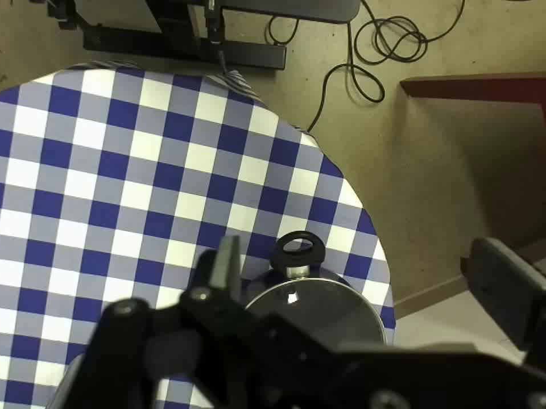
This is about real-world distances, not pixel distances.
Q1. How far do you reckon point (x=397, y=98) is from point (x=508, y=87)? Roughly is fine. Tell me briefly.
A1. Around 23 inches.

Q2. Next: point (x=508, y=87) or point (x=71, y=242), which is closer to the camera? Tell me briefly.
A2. The nearer one is point (x=71, y=242).

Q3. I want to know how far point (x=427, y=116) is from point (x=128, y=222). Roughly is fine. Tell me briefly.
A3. ~43 inches

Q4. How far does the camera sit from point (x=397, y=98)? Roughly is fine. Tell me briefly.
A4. Depth: 54 inches.

